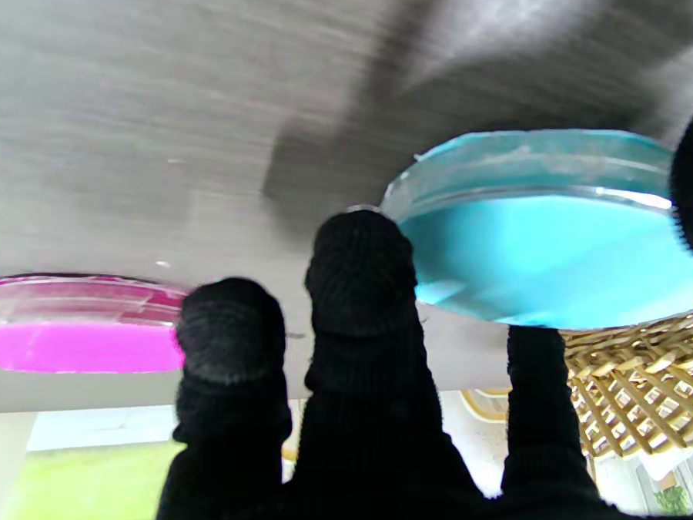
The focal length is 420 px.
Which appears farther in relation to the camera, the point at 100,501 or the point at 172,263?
the point at 100,501

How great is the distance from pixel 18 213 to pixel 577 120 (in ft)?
0.447

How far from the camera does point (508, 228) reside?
83mm

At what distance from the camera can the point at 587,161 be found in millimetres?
73

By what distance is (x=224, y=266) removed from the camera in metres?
0.154

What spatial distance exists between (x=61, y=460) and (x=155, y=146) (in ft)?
1.707

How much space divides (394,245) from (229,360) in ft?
0.126

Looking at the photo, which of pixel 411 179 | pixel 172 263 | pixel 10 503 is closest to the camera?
pixel 411 179

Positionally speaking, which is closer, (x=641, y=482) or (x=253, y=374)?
(x=253, y=374)

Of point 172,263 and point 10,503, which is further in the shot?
point 10,503

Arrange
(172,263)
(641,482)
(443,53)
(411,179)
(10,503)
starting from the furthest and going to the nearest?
(641,482) → (10,503) → (172,263) → (411,179) → (443,53)

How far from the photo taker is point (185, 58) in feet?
0.238

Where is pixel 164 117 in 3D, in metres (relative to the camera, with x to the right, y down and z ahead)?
(-0.034, -0.027, 0.085)

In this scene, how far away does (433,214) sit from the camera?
3.49 inches

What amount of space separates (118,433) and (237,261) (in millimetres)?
456

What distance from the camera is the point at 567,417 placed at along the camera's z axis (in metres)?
0.128

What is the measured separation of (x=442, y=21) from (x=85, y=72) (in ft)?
0.194

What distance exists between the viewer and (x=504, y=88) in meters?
0.078

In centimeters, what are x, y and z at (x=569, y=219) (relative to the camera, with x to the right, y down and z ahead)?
(4.4, -0.8, 7.7)

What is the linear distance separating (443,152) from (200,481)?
8.3 centimetres

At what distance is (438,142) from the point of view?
0.302 feet

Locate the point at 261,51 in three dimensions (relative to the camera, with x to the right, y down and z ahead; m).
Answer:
(-0.014, -0.034, 0.071)

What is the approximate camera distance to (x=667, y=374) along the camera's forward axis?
17.8 cm
